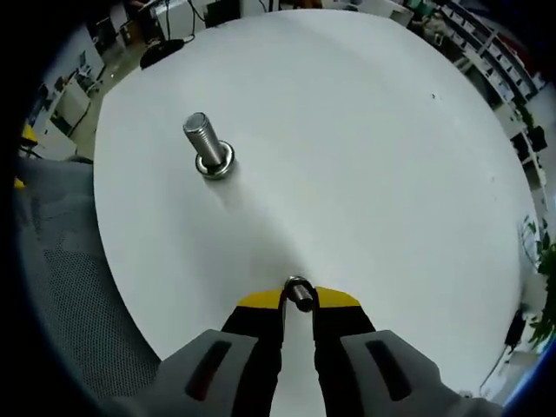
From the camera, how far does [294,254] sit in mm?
151

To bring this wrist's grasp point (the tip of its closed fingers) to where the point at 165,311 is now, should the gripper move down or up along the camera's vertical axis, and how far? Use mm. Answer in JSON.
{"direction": "down", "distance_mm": 46}

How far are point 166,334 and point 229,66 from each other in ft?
1.165

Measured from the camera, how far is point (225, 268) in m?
0.144

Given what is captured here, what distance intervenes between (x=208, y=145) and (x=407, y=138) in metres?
0.229

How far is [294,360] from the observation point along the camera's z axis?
4.97 inches

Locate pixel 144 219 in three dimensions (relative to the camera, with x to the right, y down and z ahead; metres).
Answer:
(-0.152, 0.012, 0.147)

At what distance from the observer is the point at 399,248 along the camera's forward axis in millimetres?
158

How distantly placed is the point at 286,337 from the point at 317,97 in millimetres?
260

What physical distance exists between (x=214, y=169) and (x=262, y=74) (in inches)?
6.44

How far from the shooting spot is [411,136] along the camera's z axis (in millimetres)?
195

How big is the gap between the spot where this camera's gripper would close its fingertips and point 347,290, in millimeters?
47

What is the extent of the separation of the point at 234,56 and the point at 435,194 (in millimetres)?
363

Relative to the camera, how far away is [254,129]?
178mm

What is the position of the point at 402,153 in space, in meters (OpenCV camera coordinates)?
(0.136, -0.066, 0.186)

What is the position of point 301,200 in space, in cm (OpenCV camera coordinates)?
(0.9, -0.7, 16.3)

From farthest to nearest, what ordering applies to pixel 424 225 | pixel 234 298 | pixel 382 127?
pixel 382 127
pixel 424 225
pixel 234 298

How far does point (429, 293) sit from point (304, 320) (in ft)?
0.483

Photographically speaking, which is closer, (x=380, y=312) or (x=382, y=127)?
(x=380, y=312)

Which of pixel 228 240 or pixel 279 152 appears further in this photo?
pixel 279 152

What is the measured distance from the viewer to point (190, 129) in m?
0.100

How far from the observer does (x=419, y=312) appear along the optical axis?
14.3cm

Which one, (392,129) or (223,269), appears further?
(392,129)

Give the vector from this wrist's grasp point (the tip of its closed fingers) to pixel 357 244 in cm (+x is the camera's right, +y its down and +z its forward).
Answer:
(4.9, -2.2, 2.9)

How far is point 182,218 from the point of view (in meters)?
0.151

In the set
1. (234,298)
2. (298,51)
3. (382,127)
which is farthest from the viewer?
(298,51)

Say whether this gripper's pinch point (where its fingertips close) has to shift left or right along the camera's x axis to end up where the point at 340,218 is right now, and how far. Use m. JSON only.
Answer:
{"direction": "right", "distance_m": 0.033}
